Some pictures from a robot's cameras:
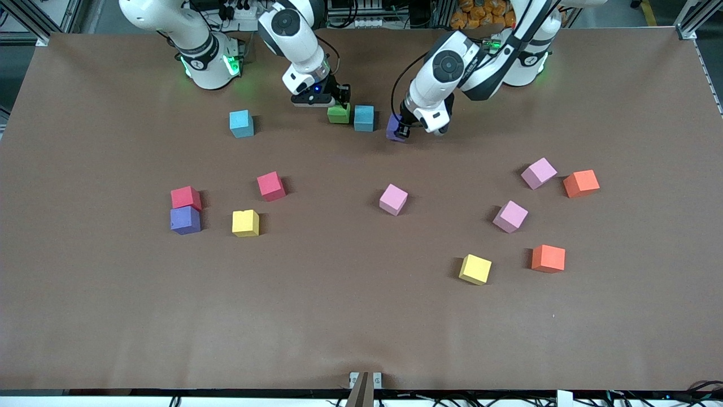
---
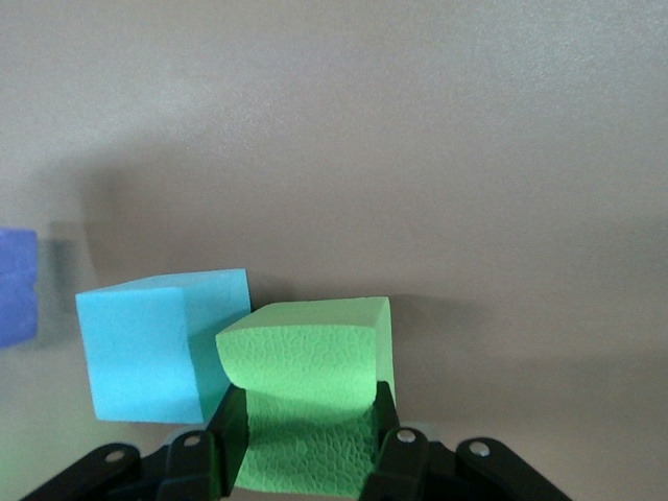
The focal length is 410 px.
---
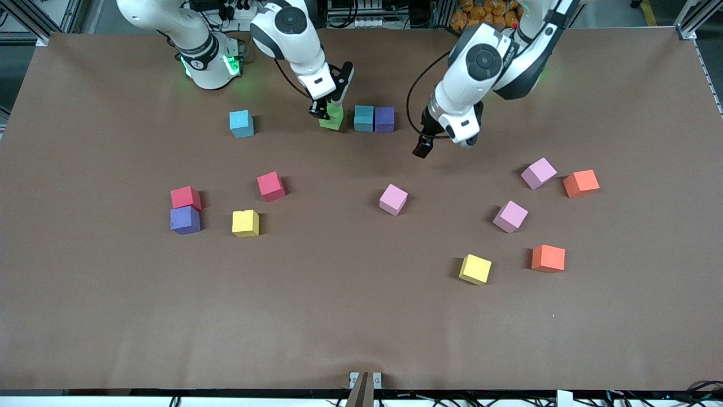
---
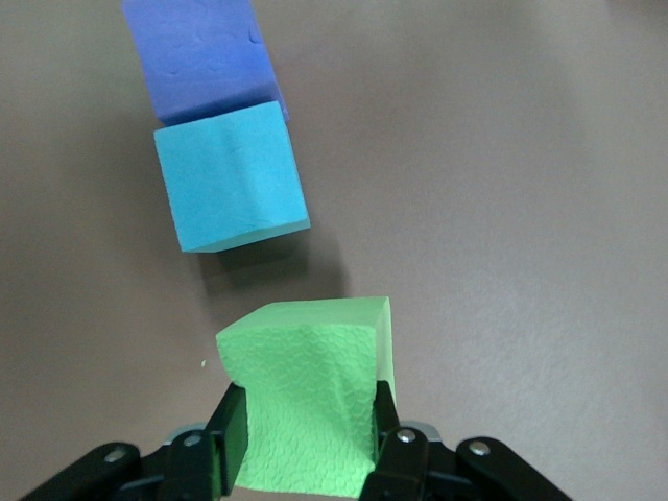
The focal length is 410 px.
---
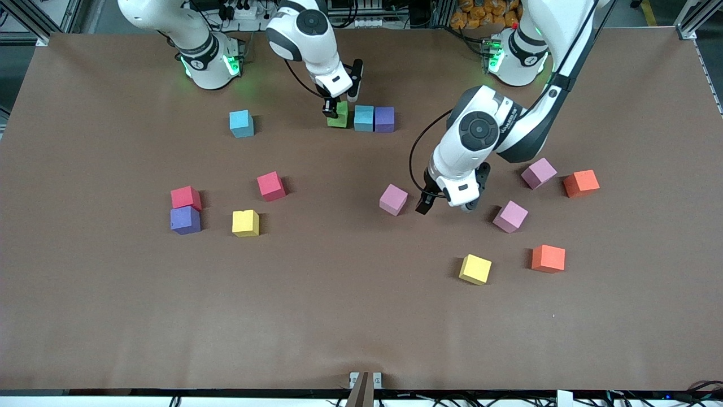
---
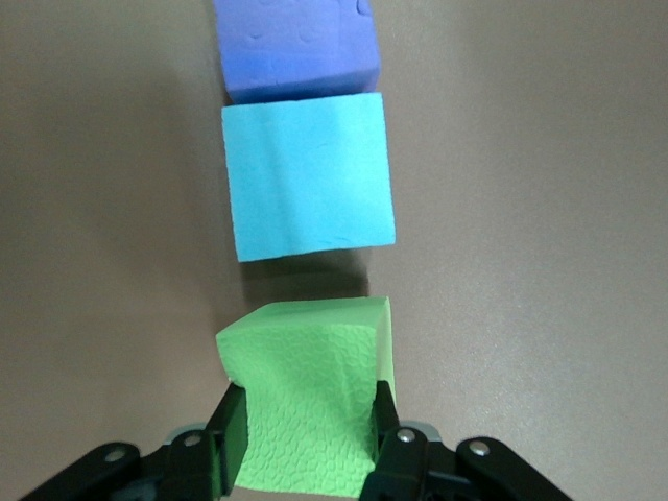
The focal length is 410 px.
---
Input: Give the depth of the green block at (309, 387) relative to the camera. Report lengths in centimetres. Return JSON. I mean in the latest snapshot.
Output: {"result_cm": 14.0}
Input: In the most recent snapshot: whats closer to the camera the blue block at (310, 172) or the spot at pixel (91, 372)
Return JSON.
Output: {"result": "blue block at (310, 172)"}
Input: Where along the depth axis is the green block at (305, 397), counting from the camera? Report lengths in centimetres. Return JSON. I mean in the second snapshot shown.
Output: {"result_cm": 14.0}
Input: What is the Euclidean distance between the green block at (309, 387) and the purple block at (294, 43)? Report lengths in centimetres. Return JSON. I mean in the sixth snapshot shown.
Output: {"result_cm": 12.7}
